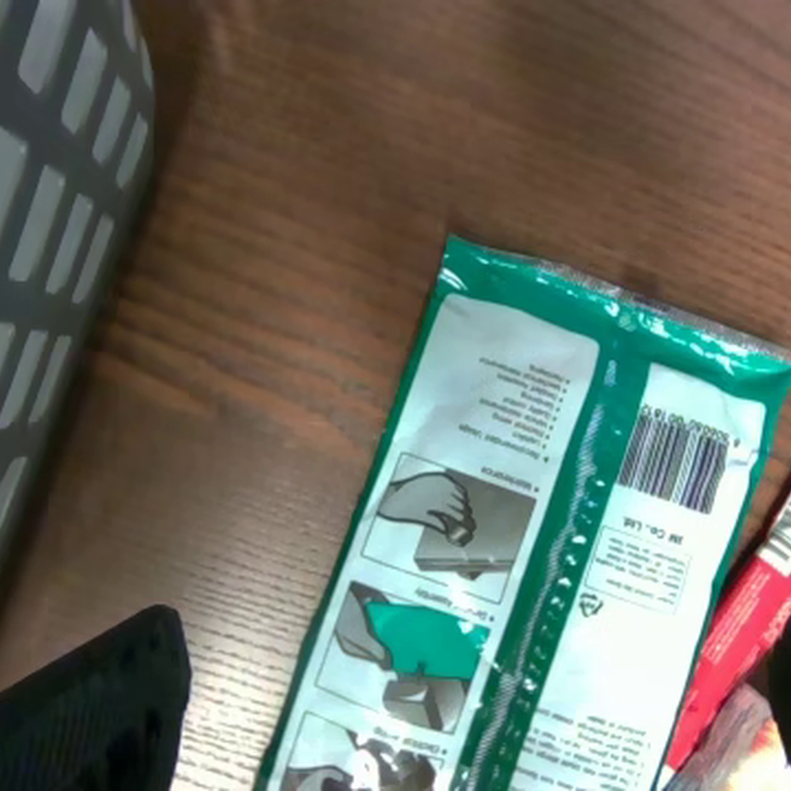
[INFO] the barcode at pixel 677,451 measured width: 37 millimetres.
[INFO] the barcode at pixel 677,451 range from camera: 258 millimetres.
